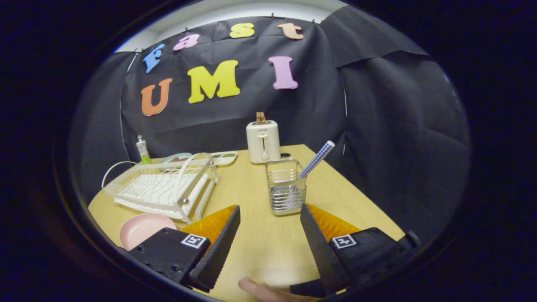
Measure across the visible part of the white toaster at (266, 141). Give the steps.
Actual span ≈ 11.9 cm
Edge pixels: (247, 143), (279, 140)
Apparent span = √((279 − 247)² + (143 − 140)²) = 32 px
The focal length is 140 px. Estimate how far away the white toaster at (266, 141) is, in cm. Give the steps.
Distance from the camera = focal length × actual span ÷ apparent span = 140 × 11.9 ÷ 32 = 52.1 cm
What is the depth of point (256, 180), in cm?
40.6
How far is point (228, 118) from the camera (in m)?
0.780
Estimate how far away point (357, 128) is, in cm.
75.6
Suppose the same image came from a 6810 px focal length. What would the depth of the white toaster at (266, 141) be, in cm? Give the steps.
Distance from the camera = focal length × actual span ÷ apparent span = 6810 × 11.9 ÷ 32 = 2532.5 cm
